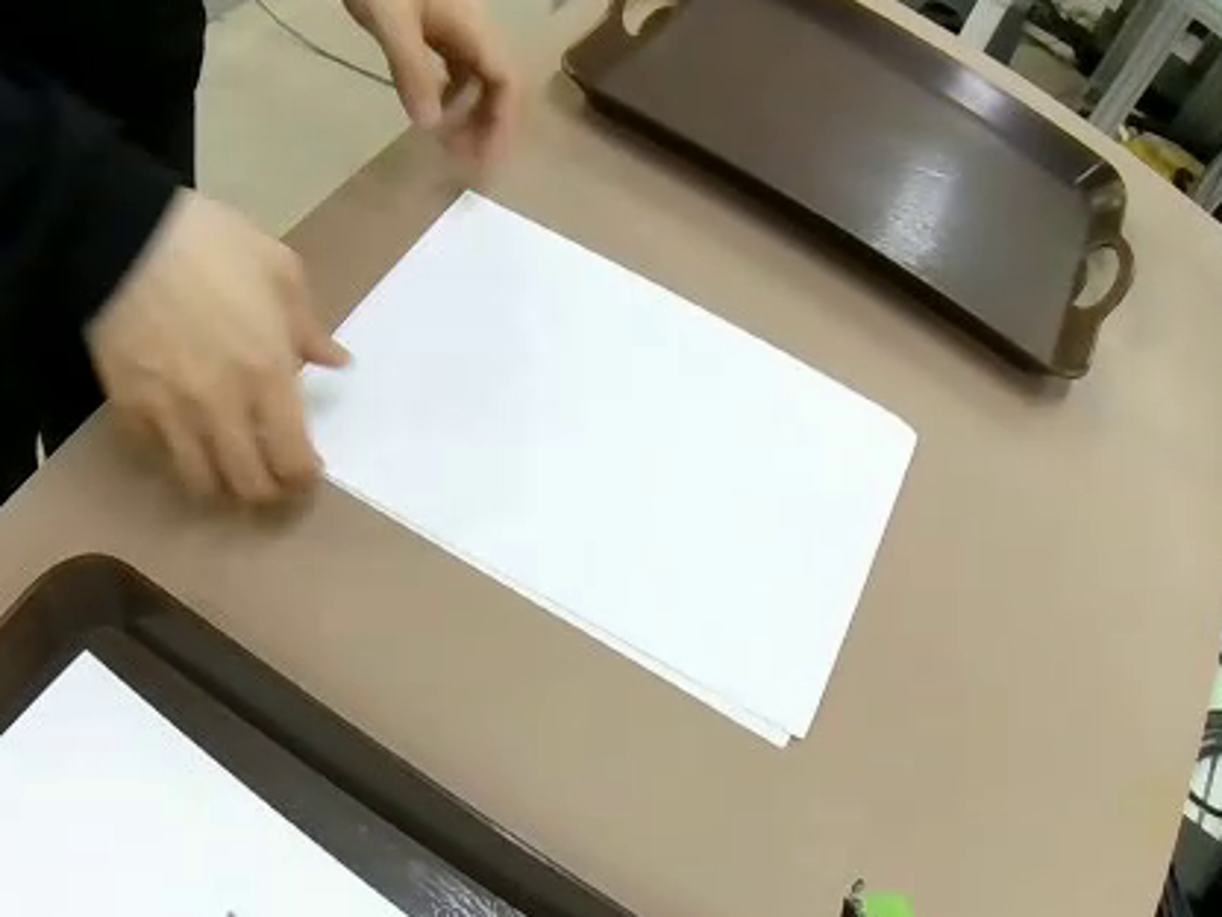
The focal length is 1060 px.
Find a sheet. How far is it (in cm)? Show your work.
Position in the image: (644, 468)
Edge pixels: (359, 306), (859, 592)
Apparent span = √((859 − 359)² + (592 − 306)²) = 576 px
Physical span ≈ 29.9 cm
Depth = focal length × physical span / apparent span = 1060 × 29.9 / 576 = 55.0 cm
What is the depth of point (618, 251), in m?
0.589
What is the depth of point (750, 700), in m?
0.483
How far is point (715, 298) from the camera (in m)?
0.587
